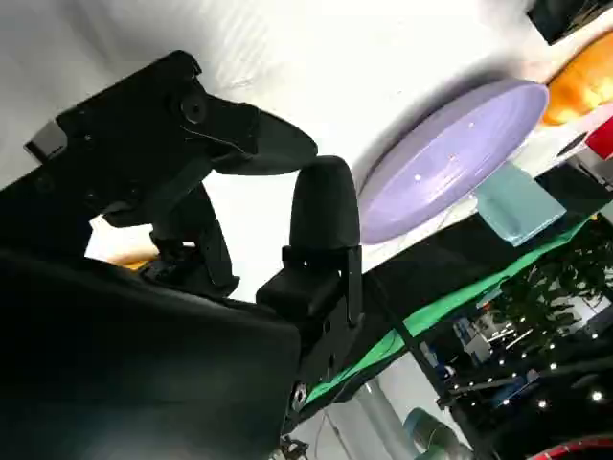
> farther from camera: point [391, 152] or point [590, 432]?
point [590, 432]
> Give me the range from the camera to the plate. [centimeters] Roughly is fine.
roughly 36 cm
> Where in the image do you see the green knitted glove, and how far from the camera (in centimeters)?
green knitted glove not visible
